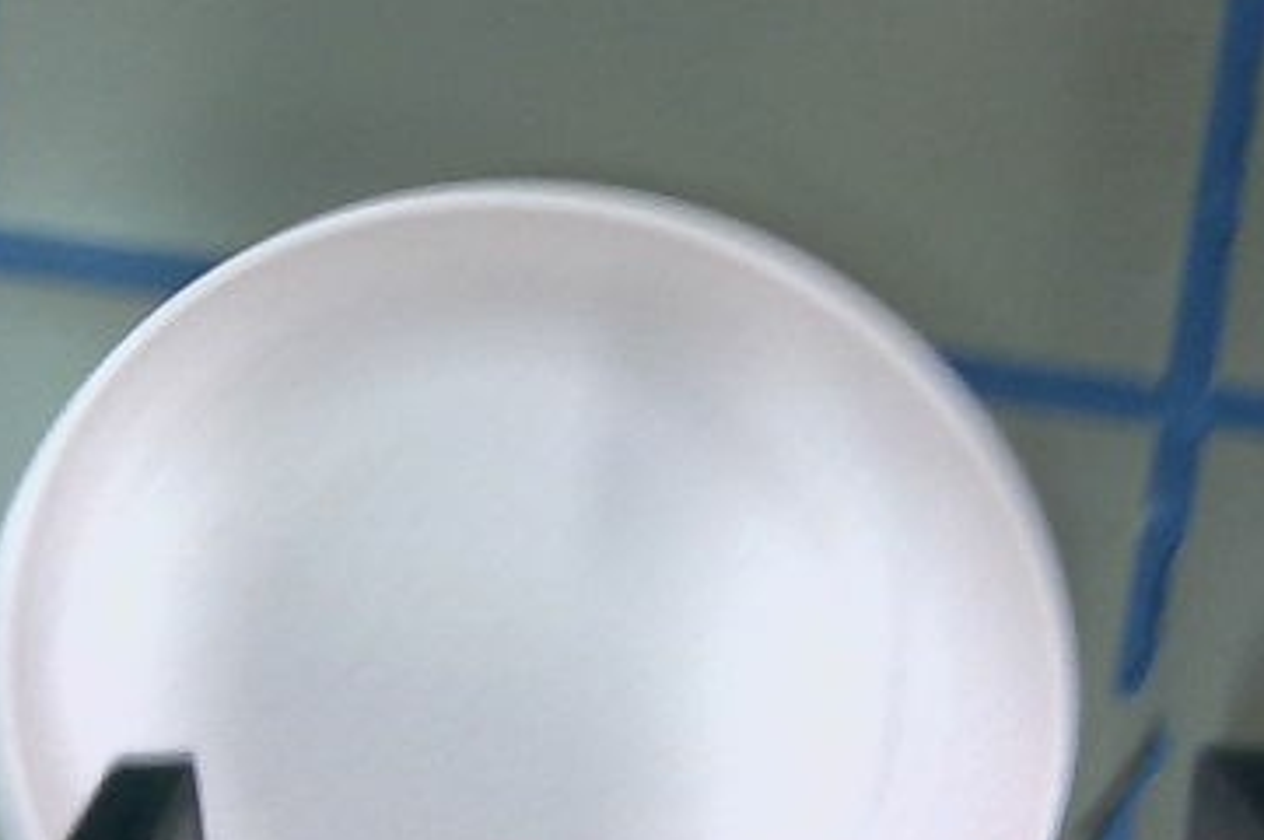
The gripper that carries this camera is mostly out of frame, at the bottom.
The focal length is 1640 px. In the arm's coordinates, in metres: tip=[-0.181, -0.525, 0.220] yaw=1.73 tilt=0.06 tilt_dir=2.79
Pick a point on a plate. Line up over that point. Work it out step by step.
Plate: pixel (579, 586)
Where the gripper would land: (620, 464)
Gap right in the image ≈ -0.009 m
Gap up in the image ≈ -0.027 m
Image right, in the arm's axes = (cos(yaw), sin(yaw)) = (cos(1.73), sin(1.73)) = (-0.159, 0.987)
Image up, in the arm's axes = (-sin(yaw), cos(yaw)) = (-0.987, -0.159)
Move = gap right · image right + gap up · image up = -0.009 · (-0.159, 0.987) + (-0.027) · (-0.987, -0.159) = (0.028, -0.005) m
Target = tip + move = (-0.181, -0.525) + (0.028, -0.005) = (-0.153, -0.530) m
Distance to move = √(0.028² + (-0.005)²) = 0.028 m
Lined up to begin with (within 0.02 m)? 0.028 ≥ 0.02, so no
